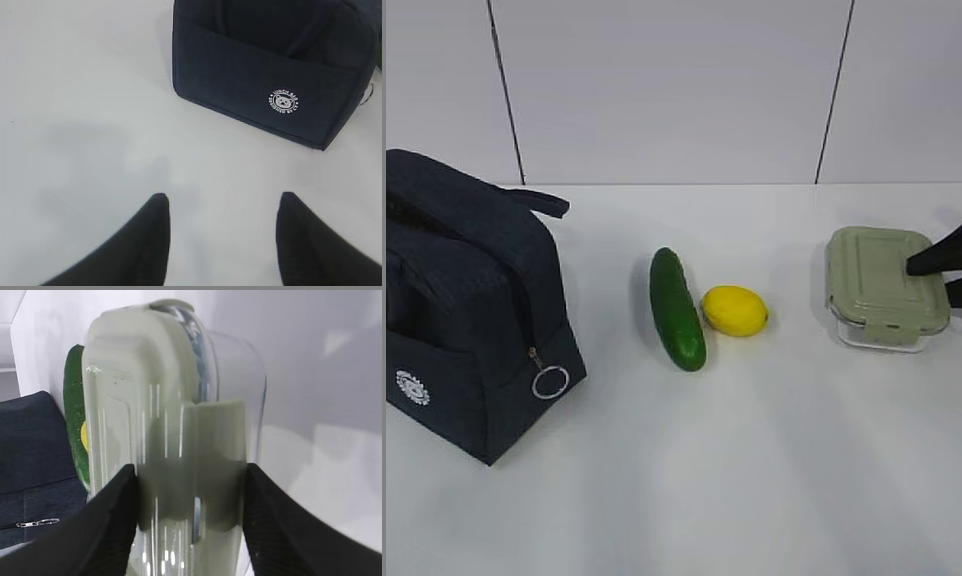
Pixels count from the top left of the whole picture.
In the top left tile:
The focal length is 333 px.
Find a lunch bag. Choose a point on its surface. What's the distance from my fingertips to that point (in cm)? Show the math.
Where the fingertips would meet: pixel (223, 216), depth ~ 12.0 cm
Lunch bag: pixel (271, 52), depth ~ 34.3 cm
Forward = object depth - fingertip depth = 34.3 - 12.0 = 22.3 cm
Right of the fingertips ~ 5.4 cm
Down from the fingertips ~ -11.0 cm
Total distance = sqrt(forward**2 + right**2 + down**2) = sqrt(22.3**2 + 5.4**2 + (-11.0)**2) = 25.4 cm
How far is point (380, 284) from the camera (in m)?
0.067
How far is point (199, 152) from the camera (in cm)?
40.8
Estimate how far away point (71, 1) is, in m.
0.576
